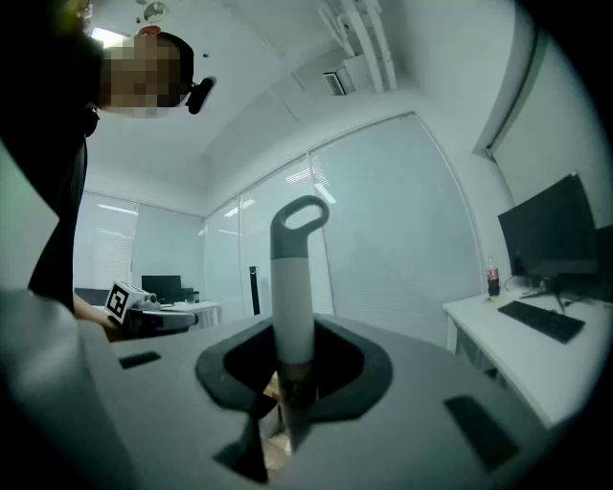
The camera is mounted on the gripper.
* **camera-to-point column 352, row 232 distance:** 110.9 centimeters.
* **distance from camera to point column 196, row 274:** 226.0 centimeters.
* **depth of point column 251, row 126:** 202.9 centimeters.
